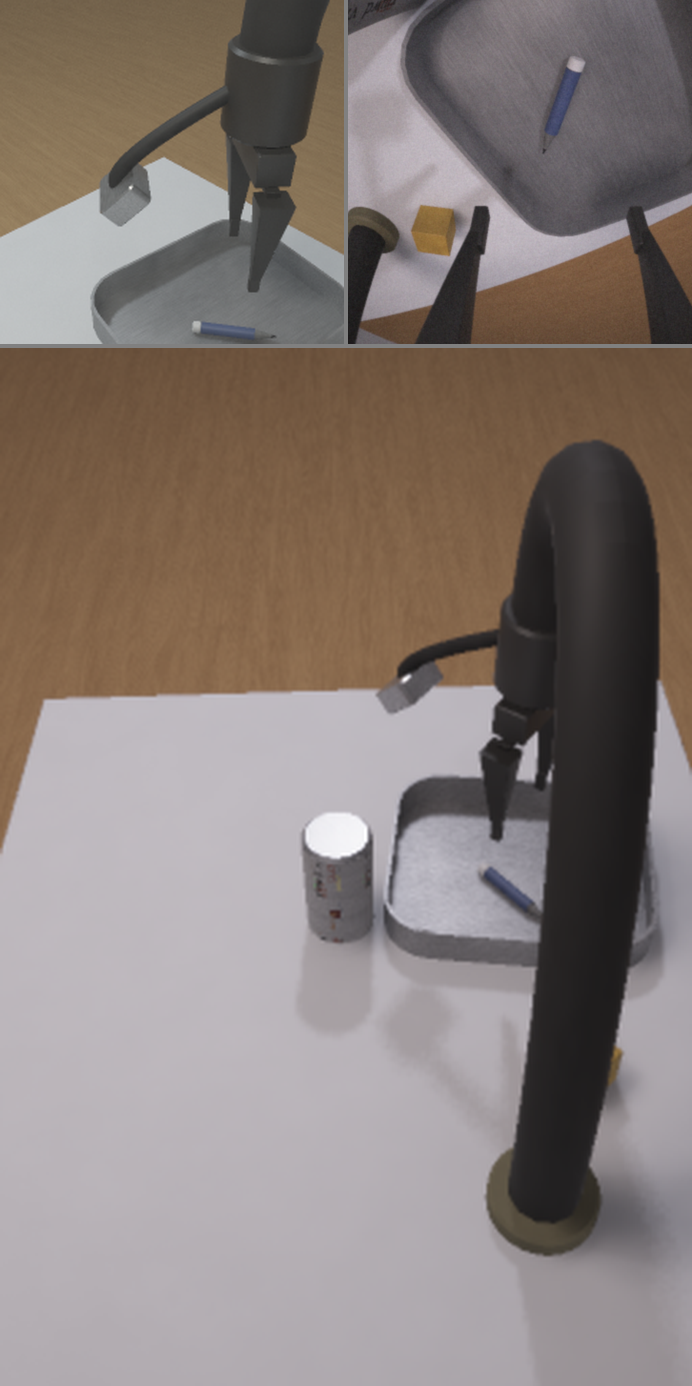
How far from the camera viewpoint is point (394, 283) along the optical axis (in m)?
0.50

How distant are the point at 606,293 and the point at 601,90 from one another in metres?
1.99

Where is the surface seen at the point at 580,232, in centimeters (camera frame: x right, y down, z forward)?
(6.7, 6.6, 28.9)

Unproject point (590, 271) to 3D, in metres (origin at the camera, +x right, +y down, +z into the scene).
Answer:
(0.447, 0.638, 1.623)

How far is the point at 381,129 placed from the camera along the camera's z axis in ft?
0.85

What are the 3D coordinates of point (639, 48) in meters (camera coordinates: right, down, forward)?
(0.096, -0.101, 0.193)

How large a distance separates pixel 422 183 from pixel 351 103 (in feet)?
0.40

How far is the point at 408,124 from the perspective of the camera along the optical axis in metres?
0.26

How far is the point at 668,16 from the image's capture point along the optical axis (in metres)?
0.17

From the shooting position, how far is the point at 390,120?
0.25 m

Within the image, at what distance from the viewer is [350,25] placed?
3.75 inches

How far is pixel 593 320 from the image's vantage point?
2257mm

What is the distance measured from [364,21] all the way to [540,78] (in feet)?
0.48

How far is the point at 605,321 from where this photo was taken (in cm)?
228.8

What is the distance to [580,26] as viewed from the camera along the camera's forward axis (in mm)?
187
